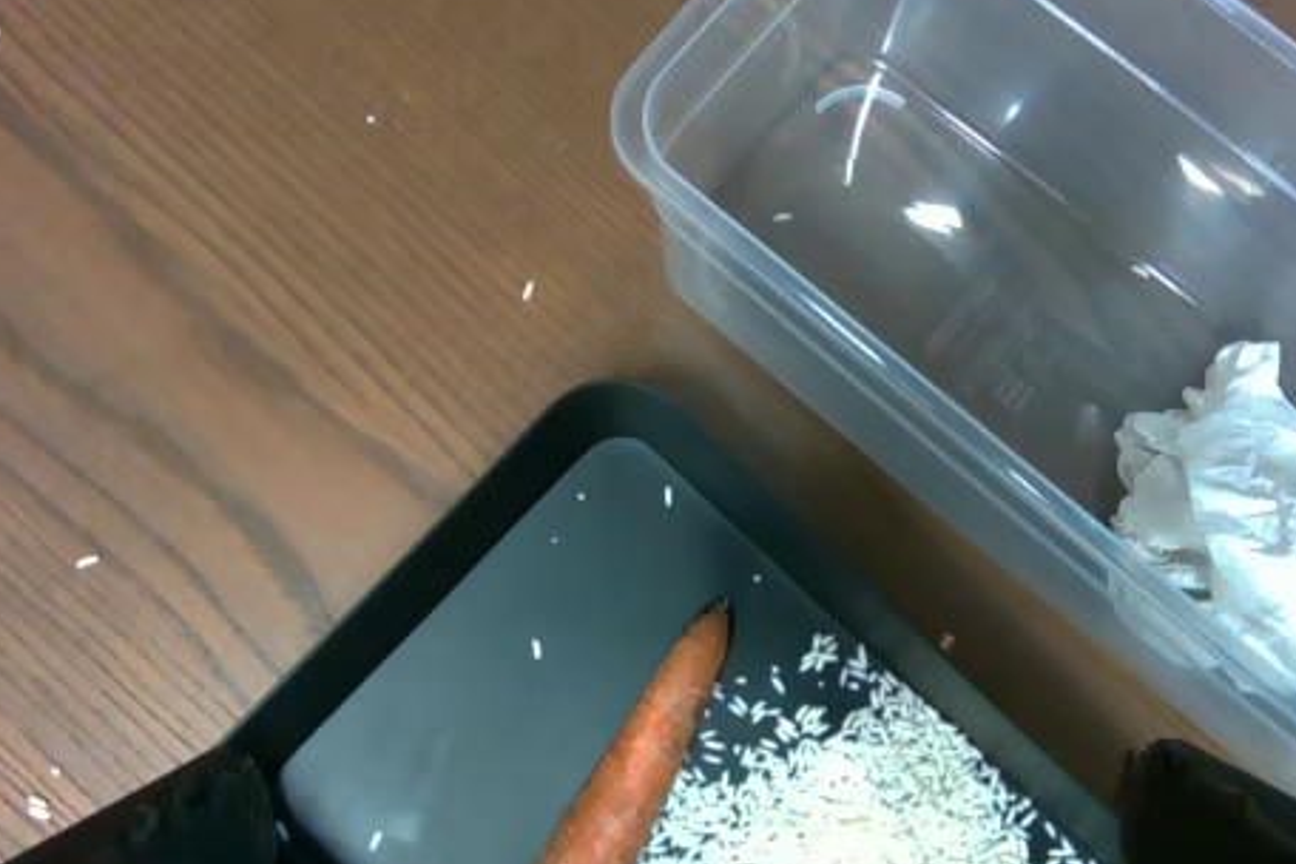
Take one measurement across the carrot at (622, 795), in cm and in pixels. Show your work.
Actual size ≈ 2.3 cm
Opposite edges: (588, 778), (657, 813)
Size in pixels = sqrt((657 - 588)^2 + (813 - 778)^2) = 77 px
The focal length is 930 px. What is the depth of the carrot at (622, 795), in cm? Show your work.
Distance = focal length * actual size / size in pixels = 930 * 2.3 / 77 = 27.8 cm
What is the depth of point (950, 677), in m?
0.291
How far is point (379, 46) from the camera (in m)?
0.323
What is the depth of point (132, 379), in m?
0.304
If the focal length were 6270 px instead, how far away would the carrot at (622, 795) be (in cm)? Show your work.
Distance = focal length * actual size / size in pixels = 6270 * 2.3 / 77 = 187.3 cm
